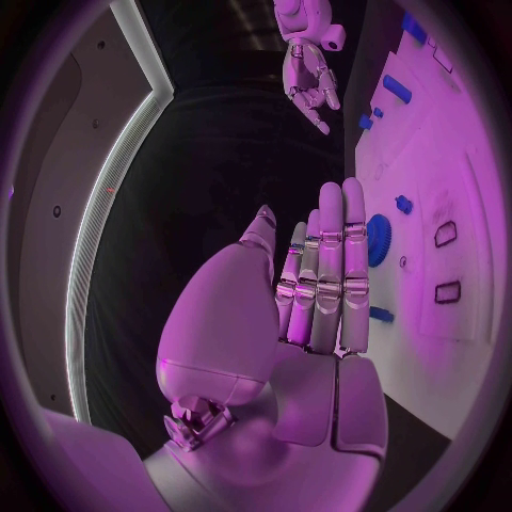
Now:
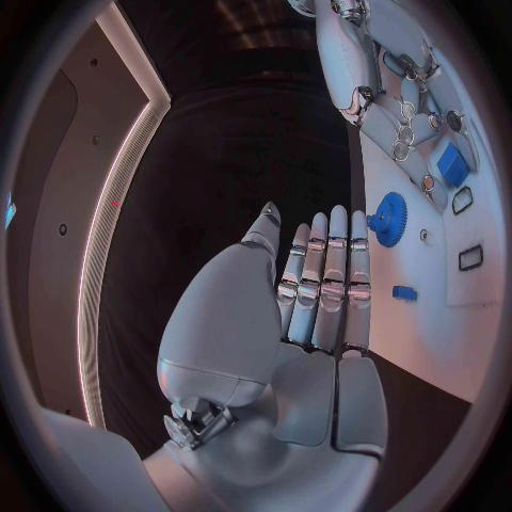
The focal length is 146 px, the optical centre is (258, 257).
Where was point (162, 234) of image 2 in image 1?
[155, 226]
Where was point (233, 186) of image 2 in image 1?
[227, 185]
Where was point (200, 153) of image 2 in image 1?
[198, 148]
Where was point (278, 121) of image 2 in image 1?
[279, 124]
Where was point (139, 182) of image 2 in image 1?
[136, 171]
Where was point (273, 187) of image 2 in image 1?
[267, 190]
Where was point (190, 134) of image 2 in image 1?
[190, 128]
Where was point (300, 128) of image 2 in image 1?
[299, 134]
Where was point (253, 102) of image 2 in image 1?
[255, 103]
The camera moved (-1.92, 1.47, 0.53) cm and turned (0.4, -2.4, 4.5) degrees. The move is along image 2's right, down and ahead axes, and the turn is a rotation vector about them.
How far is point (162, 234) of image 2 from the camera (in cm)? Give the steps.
In image 1: (155, 226)
Lens distortion: too large to triangulate
Estimated depth ≈ 76.4 cm
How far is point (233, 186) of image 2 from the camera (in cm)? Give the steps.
In image 1: (227, 185)
Lens distortion: too large to triangulate
Estimated depth ≈ 74.2 cm
